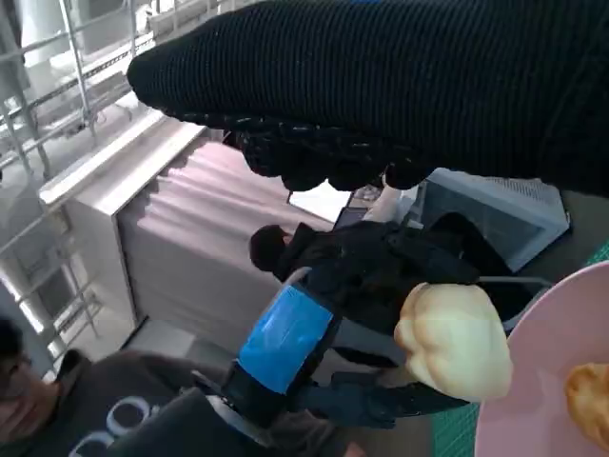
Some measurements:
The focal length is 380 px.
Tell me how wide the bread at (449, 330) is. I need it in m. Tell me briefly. About 0.047m.
